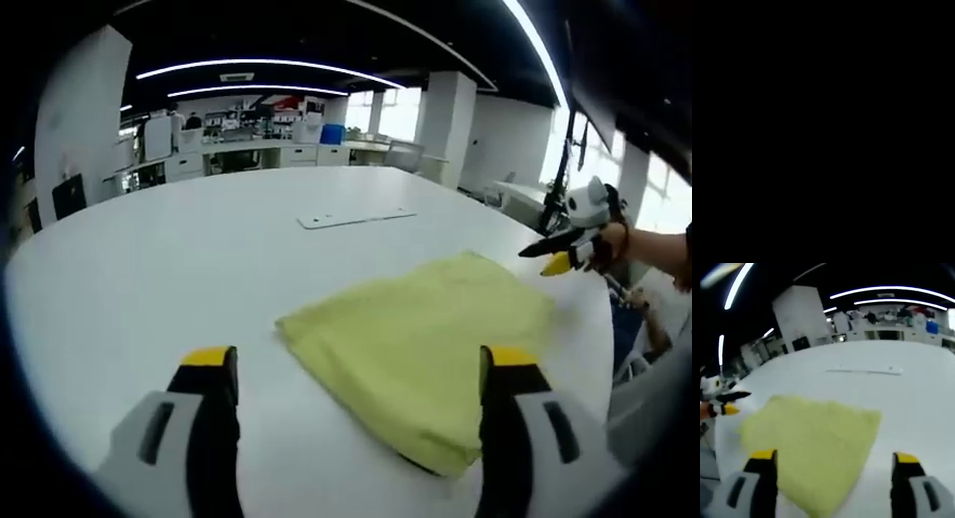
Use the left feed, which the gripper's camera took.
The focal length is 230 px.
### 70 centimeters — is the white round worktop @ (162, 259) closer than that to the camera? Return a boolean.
true

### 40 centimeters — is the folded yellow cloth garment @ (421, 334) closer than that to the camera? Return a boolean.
true

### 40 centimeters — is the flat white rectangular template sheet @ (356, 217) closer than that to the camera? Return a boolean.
false

